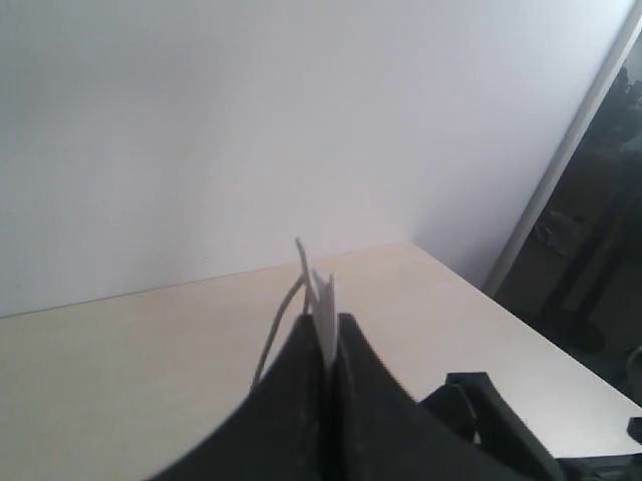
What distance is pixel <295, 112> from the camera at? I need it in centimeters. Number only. 71
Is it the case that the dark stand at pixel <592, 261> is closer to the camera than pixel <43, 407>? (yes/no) No.
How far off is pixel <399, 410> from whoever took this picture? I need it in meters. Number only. 0.08
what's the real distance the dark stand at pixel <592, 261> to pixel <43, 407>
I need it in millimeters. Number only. 2612
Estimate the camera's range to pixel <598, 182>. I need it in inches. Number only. 128
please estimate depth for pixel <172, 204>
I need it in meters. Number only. 0.66
